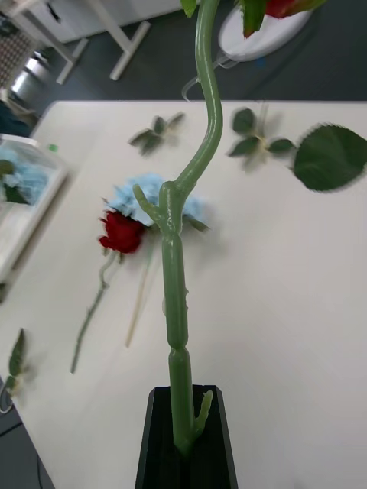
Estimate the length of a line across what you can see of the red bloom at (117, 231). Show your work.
Physical size: about 6.6 cm
Edges: (105, 227), (140, 239)
Size in the image = sqrt((140 - 105)^2 + (239 - 227)^2) = 37 px
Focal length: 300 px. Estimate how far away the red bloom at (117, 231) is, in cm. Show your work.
Distance = focal length * physical size / size in the image = 300 * 6.6 / 37 = 53.5 cm
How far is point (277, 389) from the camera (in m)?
0.346
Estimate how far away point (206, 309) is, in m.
0.436
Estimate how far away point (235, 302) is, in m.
0.415
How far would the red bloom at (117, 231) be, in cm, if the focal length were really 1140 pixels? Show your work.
Distance = focal length * physical size / size in the image = 1140 * 6.6 / 37 = 203.4 cm
